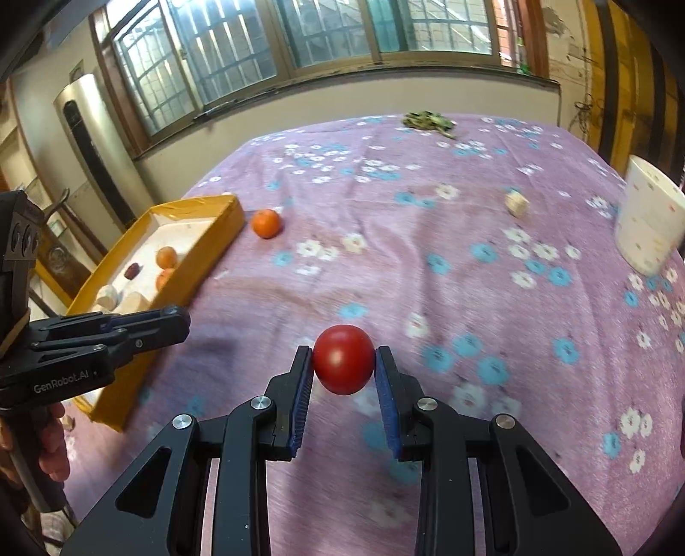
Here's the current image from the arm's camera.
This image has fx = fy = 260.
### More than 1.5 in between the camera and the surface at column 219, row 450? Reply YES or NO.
YES

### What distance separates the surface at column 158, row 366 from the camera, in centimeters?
approximately 20.2 cm

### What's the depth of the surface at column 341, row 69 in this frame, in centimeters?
approximately 96.7 cm

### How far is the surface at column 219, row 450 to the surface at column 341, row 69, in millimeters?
approximately 1427 mm

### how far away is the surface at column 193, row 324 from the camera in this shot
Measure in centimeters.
approximately 22.8 cm

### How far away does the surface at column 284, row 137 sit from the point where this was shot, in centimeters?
approximately 56.2 cm

